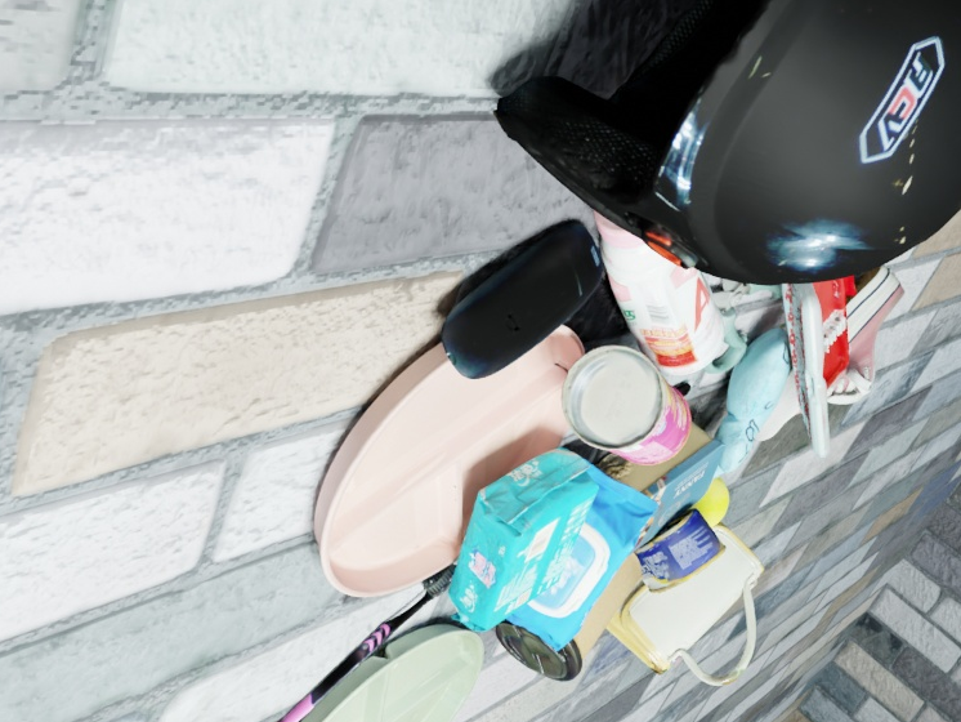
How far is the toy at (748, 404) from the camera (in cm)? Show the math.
Edge pixels: (787, 343), (718, 471)
True span across the view ~ 14.0 cm
Span in the image = sqrt((787 - 718)**2 + (471 - 343)**2) = 145 px
Focal length ~ 1180 px
Distance = focal length * true span / span in the image = 1180 * 14.0 / 145 = 113.9 cm
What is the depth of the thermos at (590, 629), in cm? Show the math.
Edge pixels: (500, 646), (641, 572)
True span across the view ~ 14.8 cm
Span in the image = sqrt((641 - 500)**2 + (646 - 572)**2) = 159 px
Distance = focal length * true span / span in the image = 1180 * 14.8 / 159 = 109.8 cm
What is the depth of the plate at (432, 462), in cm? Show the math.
Edge pixels: (565, 326), (331, 584)
True span across the view ~ 23.3 cm
Span in the image = sqrt((565 - 331)**2 + (584 - 326)**2) = 348 px
Distance = focal length * true span / span in the image = 1180 * 23.3 / 348 = 79.0 cm
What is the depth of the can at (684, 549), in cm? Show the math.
Edge pixels: (643, 579), (712, 527)
True span across the view ~ 8.4 cm
Span in the image = sqrt((712 - 643)**2 + (579 - 527)**2) = 86 px
Distance = focal length * true span / span in the image = 1180 * 8.4 / 86 = 115.3 cm
